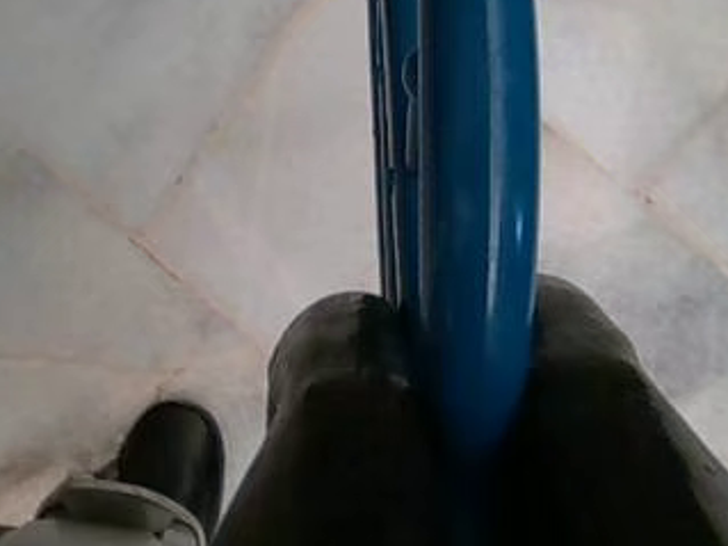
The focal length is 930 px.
(1) Let me check the distance from the spot at column 183, row 39 to the spot at column 3, row 323.
A) 19.6in
B) 42.0in
C) 9.2in
D) 4.3in
Solution: C) 9.2in
(2) is the camera less than 10in away from the spot at column 183, row 259
A) Yes
B) No
Solution: B) No
(3) The spot at column 489, row 74 is it farther from camera than the spot at column 183, row 39?
A) Yes
B) No
Solution: B) No
(4) how far apart the spot at column 676, row 46 and the spot at column 183, row 259
A) 27.1in
B) 88.3in
C) 48.9in
D) 15.0in
Solution: D) 15.0in
(5) Say the depth of the spot at column 190, row 339.
A) 79.8in
B) 24.9in
C) 142.7in
D) 44.6in
Solution: B) 24.9in
(6) What is the true 3D distance from the spot at column 190, row 339 to the spot at column 489, row 74?
A) 49.8in
B) 22.9in
Solution: B) 22.9in
(7) How far into the scene is the spot at column 3, row 323, counting from the camera?
A) 16.0in
B) 24.4in
Solution: B) 24.4in
